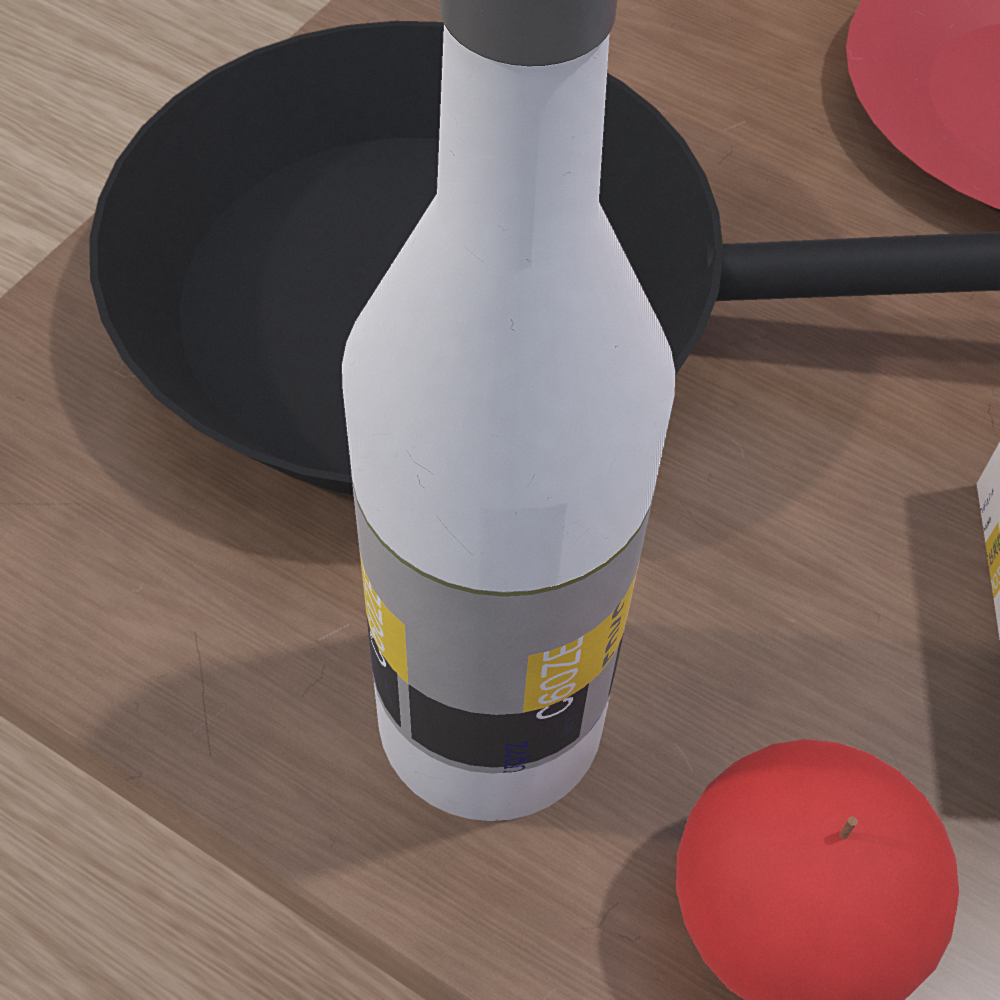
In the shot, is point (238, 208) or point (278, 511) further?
point (238, 208)

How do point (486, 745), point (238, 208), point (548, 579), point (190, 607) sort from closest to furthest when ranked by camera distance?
point (548, 579) → point (486, 745) → point (190, 607) → point (238, 208)

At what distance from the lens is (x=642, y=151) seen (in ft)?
1.909

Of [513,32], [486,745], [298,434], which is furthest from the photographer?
[298,434]

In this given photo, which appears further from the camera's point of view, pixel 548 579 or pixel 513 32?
pixel 548 579

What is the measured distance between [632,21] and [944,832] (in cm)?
43.1

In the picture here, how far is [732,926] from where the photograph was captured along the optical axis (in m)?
0.384

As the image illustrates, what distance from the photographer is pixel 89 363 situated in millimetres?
555

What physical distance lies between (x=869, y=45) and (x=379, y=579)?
0.419m

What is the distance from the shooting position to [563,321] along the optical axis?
0.279 meters

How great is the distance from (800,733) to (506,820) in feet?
0.342

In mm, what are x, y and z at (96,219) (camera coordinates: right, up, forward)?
(-153, 106, 536)

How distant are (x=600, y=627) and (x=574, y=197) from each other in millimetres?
140

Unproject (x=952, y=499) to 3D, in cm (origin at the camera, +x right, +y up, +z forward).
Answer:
(17.0, 0.0, 53.1)

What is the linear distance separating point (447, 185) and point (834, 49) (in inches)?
18.34

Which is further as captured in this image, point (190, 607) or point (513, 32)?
point (190, 607)

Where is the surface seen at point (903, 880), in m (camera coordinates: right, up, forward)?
(0.108, -0.102, 0.378)

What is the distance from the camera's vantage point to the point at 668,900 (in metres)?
0.444

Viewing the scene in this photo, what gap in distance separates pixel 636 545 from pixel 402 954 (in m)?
0.165

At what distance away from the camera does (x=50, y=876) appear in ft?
4.280

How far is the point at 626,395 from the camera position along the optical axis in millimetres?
299

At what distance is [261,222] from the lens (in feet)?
1.946

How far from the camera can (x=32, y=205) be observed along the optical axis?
1769 mm
